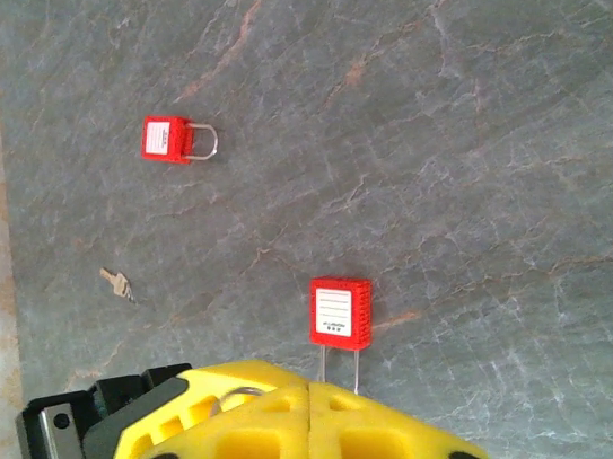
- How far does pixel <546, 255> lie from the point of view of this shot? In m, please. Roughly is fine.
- 0.24 meters from the camera.
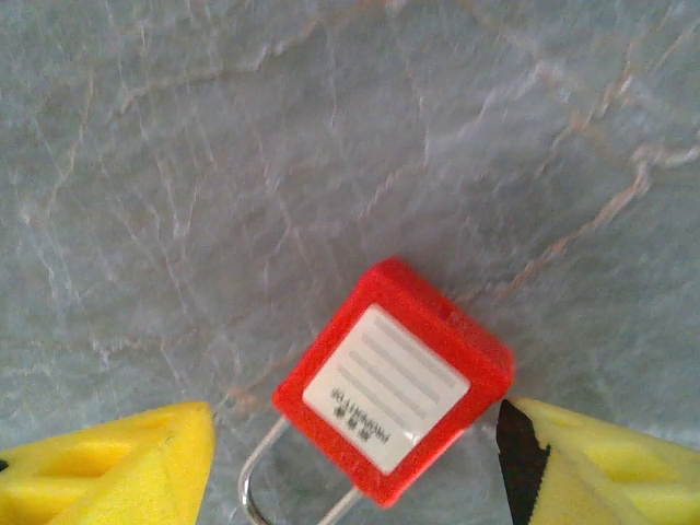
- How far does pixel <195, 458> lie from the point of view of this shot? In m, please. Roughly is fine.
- 0.08 meters from the camera.
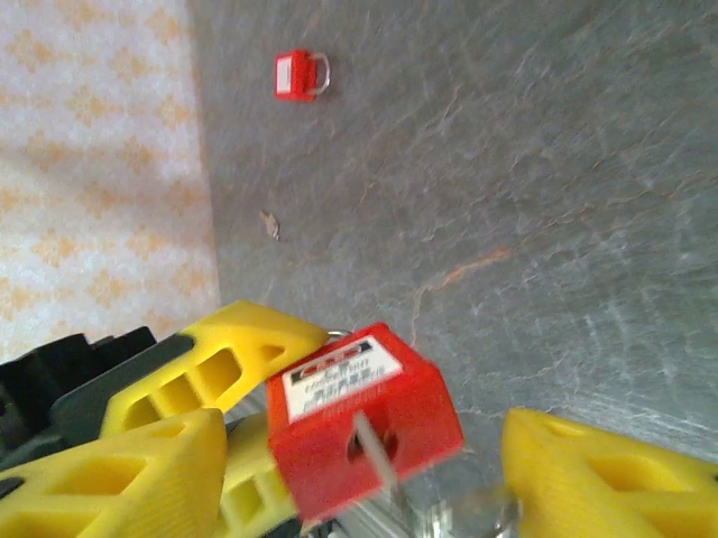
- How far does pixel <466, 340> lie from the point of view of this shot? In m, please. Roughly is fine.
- 0.26 meters from the camera.
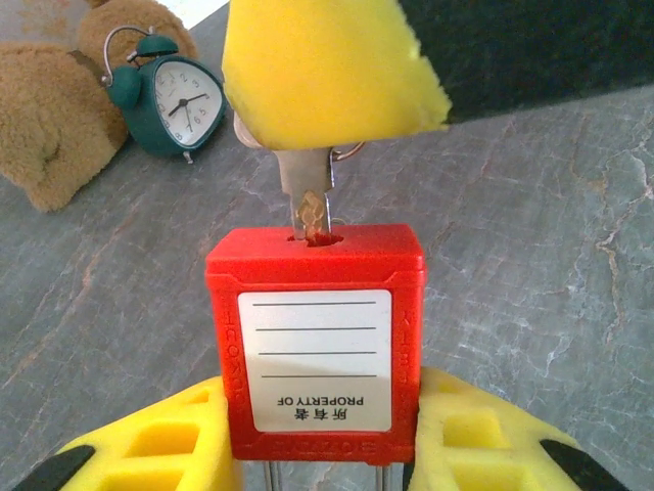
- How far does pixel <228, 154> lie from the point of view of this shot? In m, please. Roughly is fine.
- 0.38 meters from the camera.
